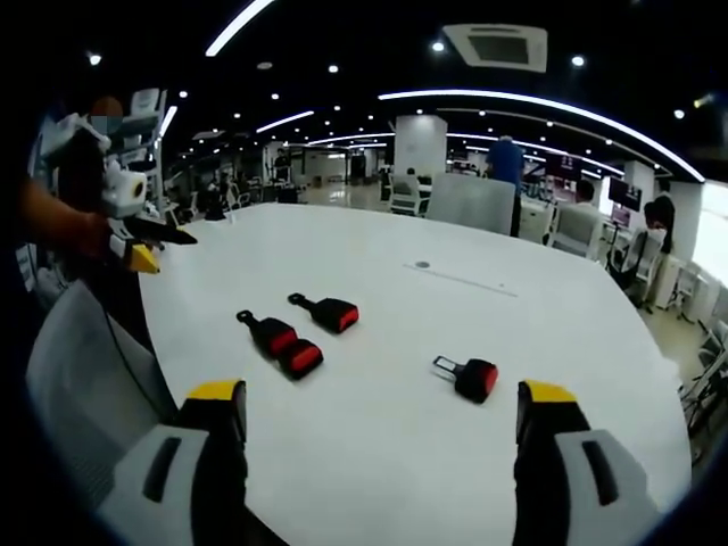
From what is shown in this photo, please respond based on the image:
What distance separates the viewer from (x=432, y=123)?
4856 mm

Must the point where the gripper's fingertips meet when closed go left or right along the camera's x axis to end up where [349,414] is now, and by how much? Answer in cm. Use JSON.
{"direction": "left", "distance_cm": 3.0}

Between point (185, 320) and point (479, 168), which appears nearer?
point (185, 320)

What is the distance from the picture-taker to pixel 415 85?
345.8cm

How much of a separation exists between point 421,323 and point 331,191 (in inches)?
248.26

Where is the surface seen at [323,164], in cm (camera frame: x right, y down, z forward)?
(-137.7, -321.3, 606.5)

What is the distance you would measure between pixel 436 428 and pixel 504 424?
8.4 centimetres

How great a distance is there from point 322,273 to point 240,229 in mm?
715

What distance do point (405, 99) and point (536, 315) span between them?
18.423 ft

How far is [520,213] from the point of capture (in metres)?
2.33

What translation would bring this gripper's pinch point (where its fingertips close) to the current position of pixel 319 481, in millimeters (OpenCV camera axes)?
(-54, 126, 34)

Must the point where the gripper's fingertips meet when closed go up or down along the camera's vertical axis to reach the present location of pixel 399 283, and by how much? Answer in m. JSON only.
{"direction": "up", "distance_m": 0.052}

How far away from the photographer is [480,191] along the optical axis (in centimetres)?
107.6

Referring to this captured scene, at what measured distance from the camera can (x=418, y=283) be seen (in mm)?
529

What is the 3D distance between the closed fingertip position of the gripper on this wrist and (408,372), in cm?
18.8

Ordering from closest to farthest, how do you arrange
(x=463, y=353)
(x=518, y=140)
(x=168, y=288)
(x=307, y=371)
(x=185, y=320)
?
1. (x=307, y=371)
2. (x=463, y=353)
3. (x=185, y=320)
4. (x=168, y=288)
5. (x=518, y=140)

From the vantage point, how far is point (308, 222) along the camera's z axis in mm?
1077

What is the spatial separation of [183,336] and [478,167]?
6805 millimetres

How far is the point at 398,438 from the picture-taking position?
0.687 ft

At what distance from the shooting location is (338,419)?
23.0 cm

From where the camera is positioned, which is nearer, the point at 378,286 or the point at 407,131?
the point at 378,286

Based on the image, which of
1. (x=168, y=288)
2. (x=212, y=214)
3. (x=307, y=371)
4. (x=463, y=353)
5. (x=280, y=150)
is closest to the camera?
(x=307, y=371)

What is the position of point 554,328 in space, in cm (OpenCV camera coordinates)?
(35.7, 9.6, 36.7)

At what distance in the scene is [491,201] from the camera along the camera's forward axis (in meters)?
1.05

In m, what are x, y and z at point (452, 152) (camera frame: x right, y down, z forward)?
(2.184, -3.492, 5.719)

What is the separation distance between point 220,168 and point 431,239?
6.89 metres

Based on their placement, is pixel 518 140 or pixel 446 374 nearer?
pixel 446 374
